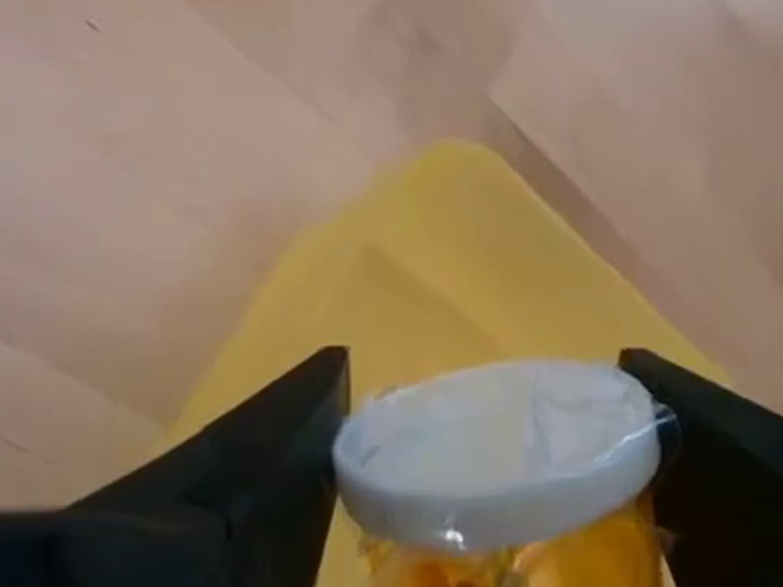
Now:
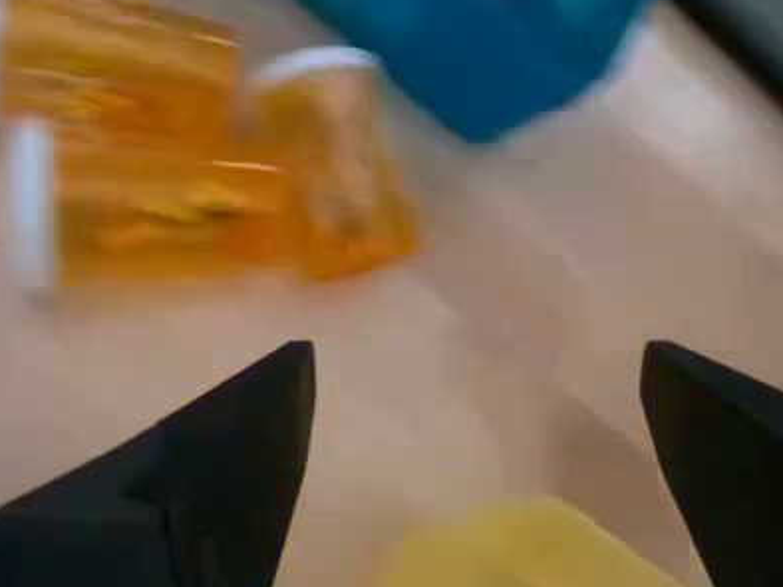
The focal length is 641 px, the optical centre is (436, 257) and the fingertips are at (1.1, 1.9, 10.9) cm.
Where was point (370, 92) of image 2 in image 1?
out of view
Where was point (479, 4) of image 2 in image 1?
out of view
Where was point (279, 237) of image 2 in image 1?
out of view
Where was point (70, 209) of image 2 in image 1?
out of view
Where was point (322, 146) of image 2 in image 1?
out of view
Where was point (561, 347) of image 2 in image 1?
[494, 55]
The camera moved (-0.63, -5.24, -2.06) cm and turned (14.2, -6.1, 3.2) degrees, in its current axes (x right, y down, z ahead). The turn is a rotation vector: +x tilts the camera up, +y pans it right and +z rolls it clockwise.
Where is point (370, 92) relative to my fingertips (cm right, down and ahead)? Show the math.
Match in image 1: out of view, so can't triangulate
Estimated depth ≈ 20.5 cm
Right of the camera = (x - centre x) × depth / focal length = (370 - 436) × 20.5 / 641 = -2.1 cm
Down from the camera = (y - centre y) × depth / focal length = (92 - 257) × 20.5 / 641 = -5.3 cm
From the fingertips = (right, down, depth) - fingertips = (-2.1, -5.3, 20.5) - (1.1, 1.9, 10.9) = (-3.2, -7.2, 9.6) cm
Between the fingers? no
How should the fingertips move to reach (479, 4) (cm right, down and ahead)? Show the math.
Match in image 1: out of view, so can't triangulate
Estimated depth ≈ 21.5 cm
Right of the camera = (x - centre x) × depth / focal length = (479 - 436) × 21.5 / 641 = 1.4 cm
Down from the camera = (y - centre y) × depth / focal length = (4 - 257) × 21.5 / 641 = -8.5 cm
From the fingertips = (right, down, depth) - fingertips = (1.4, -8.5, 21.5) - (1.1, 1.9, 10.9) = (0.3, -10.4, 10.6) cm
Between the fingers? no
